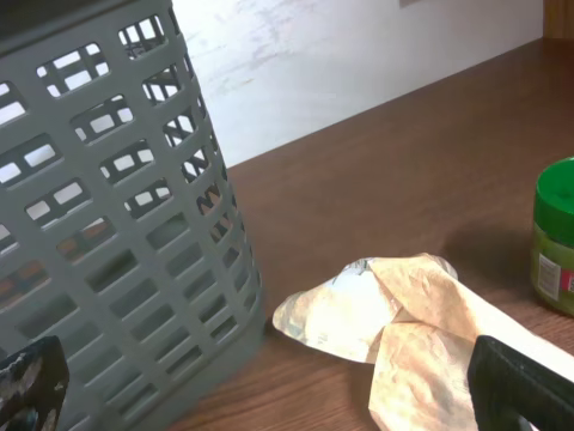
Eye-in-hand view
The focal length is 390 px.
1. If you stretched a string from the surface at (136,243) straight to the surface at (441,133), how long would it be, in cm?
Looks like 42 cm.
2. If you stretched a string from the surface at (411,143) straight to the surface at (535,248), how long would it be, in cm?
Looks like 28 cm.
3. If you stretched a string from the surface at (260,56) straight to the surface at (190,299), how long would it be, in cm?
Looks like 42 cm.
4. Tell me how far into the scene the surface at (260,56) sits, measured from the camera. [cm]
About 56 cm from the camera.
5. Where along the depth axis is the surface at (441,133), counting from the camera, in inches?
It's roughly 20 in from the lens.
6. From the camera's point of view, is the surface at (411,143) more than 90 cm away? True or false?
False
